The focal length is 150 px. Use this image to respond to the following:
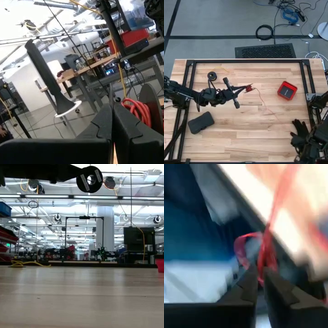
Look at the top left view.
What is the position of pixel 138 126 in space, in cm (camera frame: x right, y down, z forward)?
(2.5, 2.0, 6.4)

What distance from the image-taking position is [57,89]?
1.911 metres

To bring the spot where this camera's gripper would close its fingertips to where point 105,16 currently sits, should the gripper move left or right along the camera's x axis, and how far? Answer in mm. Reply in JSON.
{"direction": "right", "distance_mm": 135}

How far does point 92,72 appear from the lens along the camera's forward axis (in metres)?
2.649

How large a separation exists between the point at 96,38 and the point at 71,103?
3.953 meters

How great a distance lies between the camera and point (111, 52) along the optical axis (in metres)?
2.227

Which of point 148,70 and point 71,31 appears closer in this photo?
point 148,70

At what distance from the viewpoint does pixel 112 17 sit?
0.964m

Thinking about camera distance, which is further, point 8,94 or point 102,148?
point 8,94

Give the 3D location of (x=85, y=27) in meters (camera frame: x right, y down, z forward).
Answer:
(0.136, -1.957, 5.384)

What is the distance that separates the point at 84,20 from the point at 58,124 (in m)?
3.642

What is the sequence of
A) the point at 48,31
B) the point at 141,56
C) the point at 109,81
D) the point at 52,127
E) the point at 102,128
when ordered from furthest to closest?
the point at 48,31 → the point at 52,127 → the point at 109,81 → the point at 141,56 → the point at 102,128

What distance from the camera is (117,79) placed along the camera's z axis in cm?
237.8

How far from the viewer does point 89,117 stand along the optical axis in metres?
3.162

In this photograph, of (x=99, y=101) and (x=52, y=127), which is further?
(x=52, y=127)

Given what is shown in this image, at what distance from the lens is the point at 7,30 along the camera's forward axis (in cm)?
415.9

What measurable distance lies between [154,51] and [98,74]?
1.938 meters

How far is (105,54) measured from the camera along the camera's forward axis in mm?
2401

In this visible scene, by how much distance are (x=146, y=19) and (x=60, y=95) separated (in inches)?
52.07

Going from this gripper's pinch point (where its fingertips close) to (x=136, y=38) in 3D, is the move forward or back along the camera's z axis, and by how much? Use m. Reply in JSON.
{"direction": "forward", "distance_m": 1.501}

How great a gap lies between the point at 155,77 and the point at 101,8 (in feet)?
4.851

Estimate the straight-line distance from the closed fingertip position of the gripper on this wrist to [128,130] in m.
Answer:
0.044

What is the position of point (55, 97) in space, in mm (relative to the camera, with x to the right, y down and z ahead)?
(-331, 200, 1921)

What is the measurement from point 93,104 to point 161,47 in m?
2.054

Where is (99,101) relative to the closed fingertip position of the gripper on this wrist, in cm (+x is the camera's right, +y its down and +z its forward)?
(30.5, 34.5, 259.4)

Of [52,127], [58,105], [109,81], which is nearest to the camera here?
[58,105]

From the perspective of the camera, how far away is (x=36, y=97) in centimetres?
518.6
